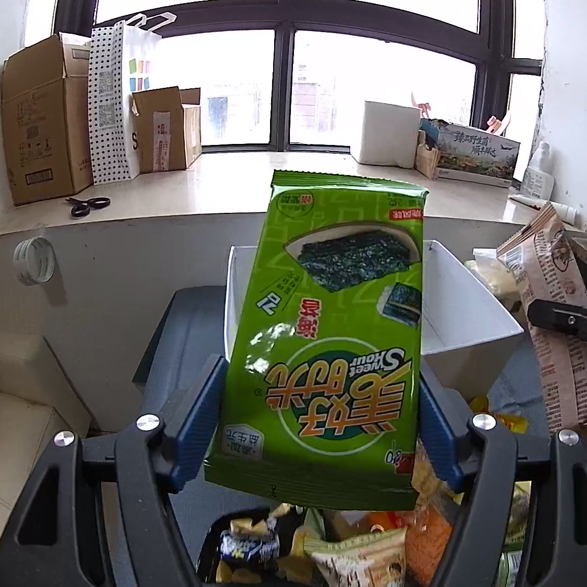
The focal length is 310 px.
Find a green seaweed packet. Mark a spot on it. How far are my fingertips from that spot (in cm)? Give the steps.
Where the fingertips would meet: at (316, 359), depth ≈ 13.1 cm
Green seaweed packet: at (331, 332), depth ≈ 11.0 cm
Forward = object depth - fingertip depth = 11.0 - 13.1 = -2.1 cm
Right of the fingertips ≈ 0.5 cm
Down from the fingertips ≈ -1.5 cm
Straight-line distance = √(forward² + right² + down²) = √((-2.1)² + 0.5² + (-1.5)²) = 2.6 cm
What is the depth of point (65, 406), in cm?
55.7
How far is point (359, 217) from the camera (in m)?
0.129
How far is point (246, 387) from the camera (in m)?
0.104
